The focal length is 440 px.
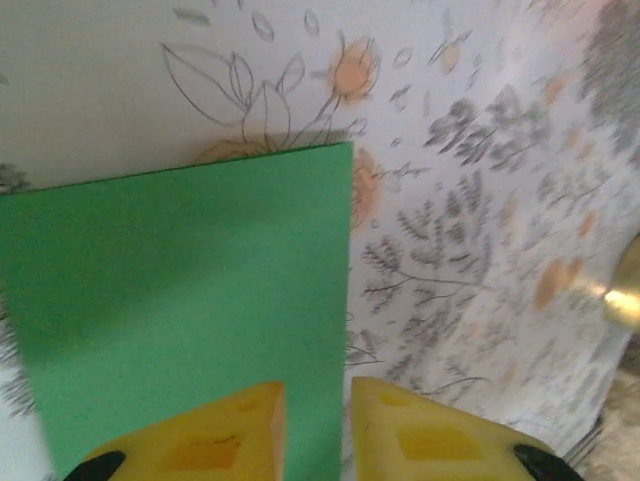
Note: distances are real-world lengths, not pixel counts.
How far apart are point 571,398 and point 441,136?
423 mm

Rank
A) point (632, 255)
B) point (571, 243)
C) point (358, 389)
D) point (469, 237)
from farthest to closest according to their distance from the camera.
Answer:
point (632, 255) > point (571, 243) > point (469, 237) > point (358, 389)

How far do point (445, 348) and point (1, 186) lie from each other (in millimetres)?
209

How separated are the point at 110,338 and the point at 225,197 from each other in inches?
1.76

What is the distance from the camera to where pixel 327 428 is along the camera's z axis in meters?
0.177

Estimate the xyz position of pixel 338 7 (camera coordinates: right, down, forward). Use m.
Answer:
(0.005, -0.065, 0.122)

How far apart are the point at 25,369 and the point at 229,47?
88 mm

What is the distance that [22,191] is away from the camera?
0.087 m

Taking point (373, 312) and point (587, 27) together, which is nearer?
point (373, 312)

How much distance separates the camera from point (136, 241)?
0.336ft

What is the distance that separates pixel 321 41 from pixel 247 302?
0.252 feet

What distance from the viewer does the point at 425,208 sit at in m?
0.180

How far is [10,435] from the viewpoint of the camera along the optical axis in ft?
0.330

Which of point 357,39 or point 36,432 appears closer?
point 36,432

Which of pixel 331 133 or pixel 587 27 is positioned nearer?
pixel 331 133

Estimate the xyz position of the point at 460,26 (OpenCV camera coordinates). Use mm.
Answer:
(51, -77, 158)

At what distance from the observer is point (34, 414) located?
10.3 cm

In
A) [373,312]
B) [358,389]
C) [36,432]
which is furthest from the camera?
[373,312]

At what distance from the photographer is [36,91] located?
0.273 ft

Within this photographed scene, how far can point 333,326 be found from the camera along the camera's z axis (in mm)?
160

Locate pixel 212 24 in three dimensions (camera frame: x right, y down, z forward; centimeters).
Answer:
(-2.5, -5.0, 10.1)

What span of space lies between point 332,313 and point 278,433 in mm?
81

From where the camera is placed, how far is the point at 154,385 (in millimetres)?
117
